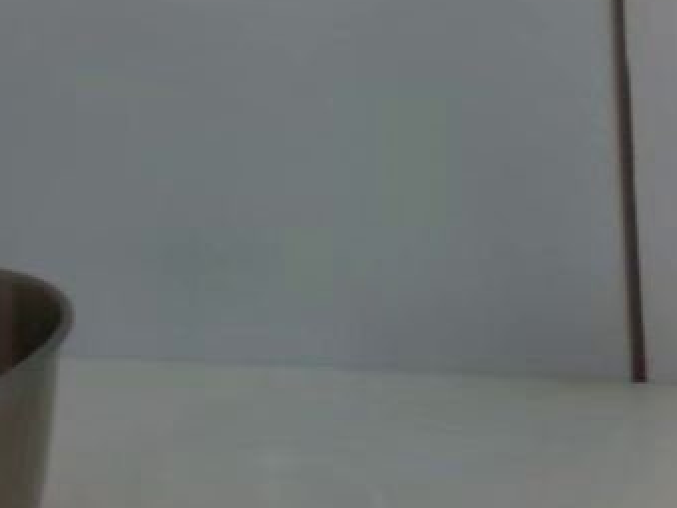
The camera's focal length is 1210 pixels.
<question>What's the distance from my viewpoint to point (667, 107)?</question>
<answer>44.1 cm.</answer>
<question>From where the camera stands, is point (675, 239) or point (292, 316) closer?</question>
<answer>Point (675, 239).</answer>
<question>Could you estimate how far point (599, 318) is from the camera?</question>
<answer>47.5 cm.</answer>
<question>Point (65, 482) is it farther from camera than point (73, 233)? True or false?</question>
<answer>False.</answer>
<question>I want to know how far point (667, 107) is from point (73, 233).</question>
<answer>27.6 cm.</answer>
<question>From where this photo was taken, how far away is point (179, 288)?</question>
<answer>55.0 cm.</answer>
